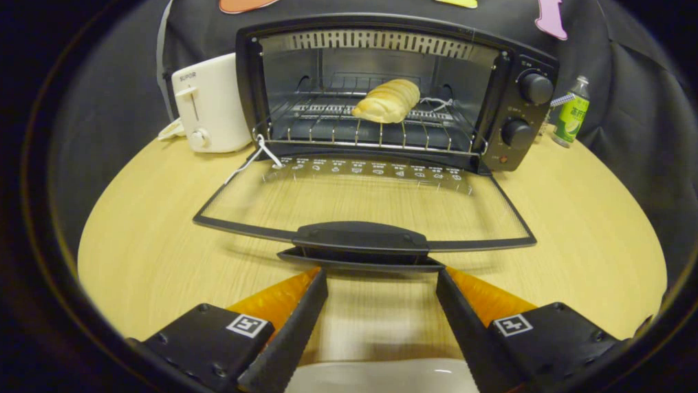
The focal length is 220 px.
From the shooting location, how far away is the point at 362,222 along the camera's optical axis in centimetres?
14.6

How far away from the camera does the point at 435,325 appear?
0.119m

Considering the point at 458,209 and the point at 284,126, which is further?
the point at 284,126

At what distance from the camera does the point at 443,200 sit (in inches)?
8.34

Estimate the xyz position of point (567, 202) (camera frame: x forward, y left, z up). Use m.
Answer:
(0.188, -0.293, -0.016)

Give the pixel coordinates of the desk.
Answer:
(164,257)

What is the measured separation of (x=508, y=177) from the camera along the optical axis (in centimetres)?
23.6

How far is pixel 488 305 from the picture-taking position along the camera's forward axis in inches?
3.13

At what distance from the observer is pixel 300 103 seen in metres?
0.312

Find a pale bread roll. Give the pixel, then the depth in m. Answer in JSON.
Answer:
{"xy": [387, 101], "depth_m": 0.178}

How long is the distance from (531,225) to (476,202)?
72 mm

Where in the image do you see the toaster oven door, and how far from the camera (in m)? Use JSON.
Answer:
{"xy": [363, 206], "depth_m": 0.211}

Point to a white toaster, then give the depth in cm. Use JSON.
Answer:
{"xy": [209, 106], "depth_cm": 22.1}

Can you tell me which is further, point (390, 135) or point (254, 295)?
point (390, 135)

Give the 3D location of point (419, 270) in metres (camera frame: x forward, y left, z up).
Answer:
(0.131, -0.044, -0.055)

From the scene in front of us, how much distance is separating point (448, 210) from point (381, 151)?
0.101m

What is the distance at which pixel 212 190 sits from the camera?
0.236m

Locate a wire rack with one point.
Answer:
[322, 130]

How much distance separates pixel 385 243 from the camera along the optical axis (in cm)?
13.0

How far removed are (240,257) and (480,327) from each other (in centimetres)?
18.0

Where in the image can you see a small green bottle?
(571, 113)

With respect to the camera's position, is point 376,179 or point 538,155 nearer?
point 376,179

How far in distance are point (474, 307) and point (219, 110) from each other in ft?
1.088
